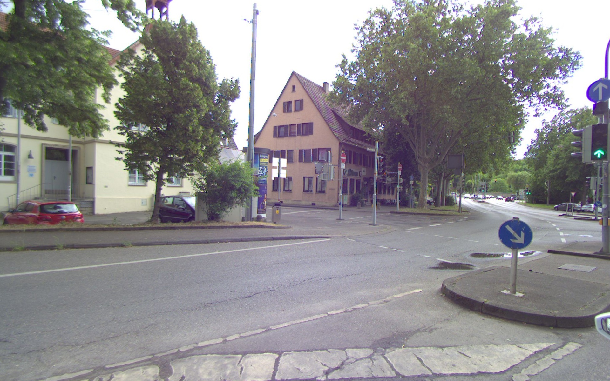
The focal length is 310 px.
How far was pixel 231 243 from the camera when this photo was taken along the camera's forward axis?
8.45 meters

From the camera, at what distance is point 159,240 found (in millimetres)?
8137

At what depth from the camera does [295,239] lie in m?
9.56

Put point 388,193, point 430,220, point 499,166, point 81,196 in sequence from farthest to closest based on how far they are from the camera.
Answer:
point 499,166, point 388,193, point 81,196, point 430,220

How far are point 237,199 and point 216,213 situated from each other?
3.69 feet

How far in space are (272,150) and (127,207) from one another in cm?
1823

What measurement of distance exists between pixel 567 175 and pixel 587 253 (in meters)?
62.3

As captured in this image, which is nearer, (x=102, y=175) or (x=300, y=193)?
(x=102, y=175)

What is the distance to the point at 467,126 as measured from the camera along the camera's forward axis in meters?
33.2

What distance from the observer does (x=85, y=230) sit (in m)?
8.56

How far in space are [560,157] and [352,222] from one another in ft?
204

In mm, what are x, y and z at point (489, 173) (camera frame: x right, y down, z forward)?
(30658, -3193, 52571)

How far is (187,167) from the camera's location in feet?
36.7

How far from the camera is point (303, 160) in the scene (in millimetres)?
34244

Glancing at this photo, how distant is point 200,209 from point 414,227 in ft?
31.3

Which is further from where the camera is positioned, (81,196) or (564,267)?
(81,196)

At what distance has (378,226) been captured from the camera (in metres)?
14.0

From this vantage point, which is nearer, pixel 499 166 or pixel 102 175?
pixel 102 175

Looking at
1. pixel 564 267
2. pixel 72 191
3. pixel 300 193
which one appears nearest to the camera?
pixel 564 267

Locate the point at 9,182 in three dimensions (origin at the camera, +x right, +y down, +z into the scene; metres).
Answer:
(-17.99, -0.61, 18.92)

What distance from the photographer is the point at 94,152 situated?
20.0m

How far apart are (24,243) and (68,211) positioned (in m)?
6.38

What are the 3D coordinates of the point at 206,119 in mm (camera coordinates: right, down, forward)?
(-3558, -2502, 11094)
